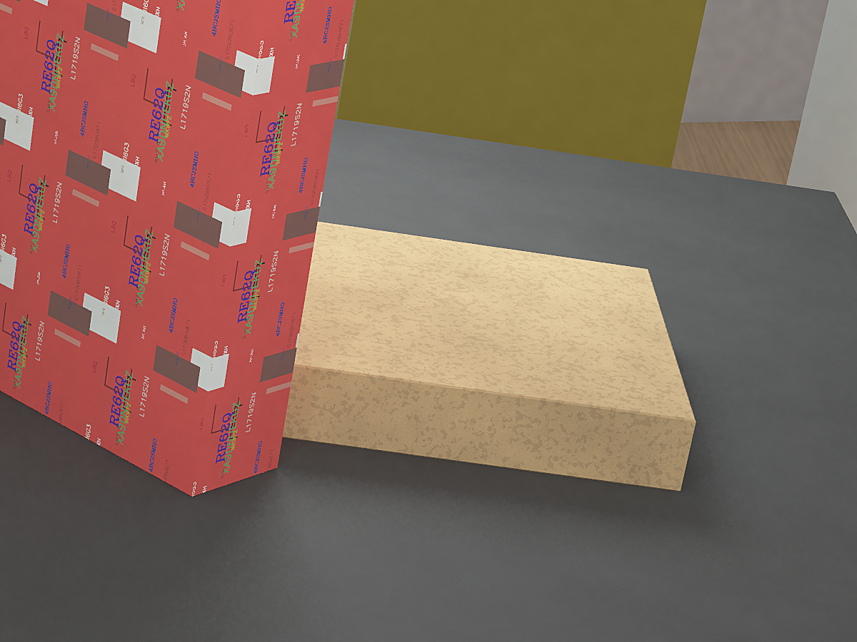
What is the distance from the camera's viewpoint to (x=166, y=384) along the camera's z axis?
118.5 cm

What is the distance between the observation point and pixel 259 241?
1.159 m

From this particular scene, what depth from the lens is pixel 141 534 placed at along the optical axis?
1.149m

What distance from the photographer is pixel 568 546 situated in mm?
1207

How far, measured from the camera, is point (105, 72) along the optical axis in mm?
1172

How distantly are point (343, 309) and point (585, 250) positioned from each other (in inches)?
10.98

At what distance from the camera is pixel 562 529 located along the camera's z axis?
48.09 inches

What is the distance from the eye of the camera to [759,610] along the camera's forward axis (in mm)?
1180

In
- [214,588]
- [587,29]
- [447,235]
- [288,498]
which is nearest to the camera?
[214,588]

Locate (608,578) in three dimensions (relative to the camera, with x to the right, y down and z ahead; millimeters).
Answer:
(77, 110, 1185)

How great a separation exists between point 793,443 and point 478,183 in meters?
0.350

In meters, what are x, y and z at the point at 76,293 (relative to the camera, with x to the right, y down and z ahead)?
(-0.154, -0.012, 1.210)

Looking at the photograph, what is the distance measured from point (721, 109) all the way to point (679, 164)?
0.948 feet

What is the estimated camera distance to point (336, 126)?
169.3 centimetres

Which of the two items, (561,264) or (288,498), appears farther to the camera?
(561,264)

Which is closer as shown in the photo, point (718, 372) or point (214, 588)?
point (214, 588)

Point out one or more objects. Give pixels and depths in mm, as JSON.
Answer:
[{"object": "box", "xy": [488, 359], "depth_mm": 1290}]

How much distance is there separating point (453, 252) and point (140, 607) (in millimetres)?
378
